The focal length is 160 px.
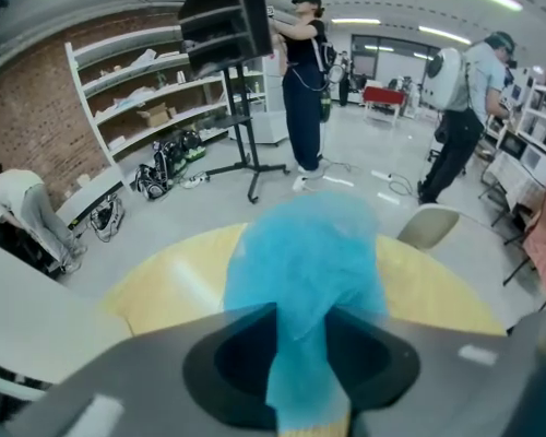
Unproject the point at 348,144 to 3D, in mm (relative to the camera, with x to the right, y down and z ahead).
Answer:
(1075, -1086, 2117)

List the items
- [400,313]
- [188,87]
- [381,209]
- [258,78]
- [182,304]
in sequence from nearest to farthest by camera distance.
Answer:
[400,313] → [182,304] → [381,209] → [188,87] → [258,78]

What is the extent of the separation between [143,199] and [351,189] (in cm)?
228.7

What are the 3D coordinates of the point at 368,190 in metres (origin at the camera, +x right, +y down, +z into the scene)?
(0.877, -0.266, 1.356)

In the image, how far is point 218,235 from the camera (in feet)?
0.736

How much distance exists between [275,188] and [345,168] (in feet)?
2.693

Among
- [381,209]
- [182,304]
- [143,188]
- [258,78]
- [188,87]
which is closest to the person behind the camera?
[182,304]

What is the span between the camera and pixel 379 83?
2.627m

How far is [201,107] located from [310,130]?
200.9cm

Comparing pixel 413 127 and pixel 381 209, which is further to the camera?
pixel 413 127

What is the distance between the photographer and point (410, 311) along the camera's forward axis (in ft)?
0.395

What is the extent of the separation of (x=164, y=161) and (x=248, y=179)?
0.953 m

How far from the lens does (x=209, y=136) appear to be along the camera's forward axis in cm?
250.1

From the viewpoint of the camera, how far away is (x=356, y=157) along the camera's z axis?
181.2 cm

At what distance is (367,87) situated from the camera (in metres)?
2.637

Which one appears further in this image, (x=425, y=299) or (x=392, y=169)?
(x=392, y=169)

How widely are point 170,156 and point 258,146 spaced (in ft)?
3.809

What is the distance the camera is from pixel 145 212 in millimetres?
1556

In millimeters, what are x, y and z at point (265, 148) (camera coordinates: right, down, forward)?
(-113, -986, 2223)

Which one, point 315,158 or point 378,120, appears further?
point 378,120

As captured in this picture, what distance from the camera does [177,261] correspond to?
203mm

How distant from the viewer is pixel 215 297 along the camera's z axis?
16.5cm

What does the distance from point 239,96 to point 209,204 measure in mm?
2358
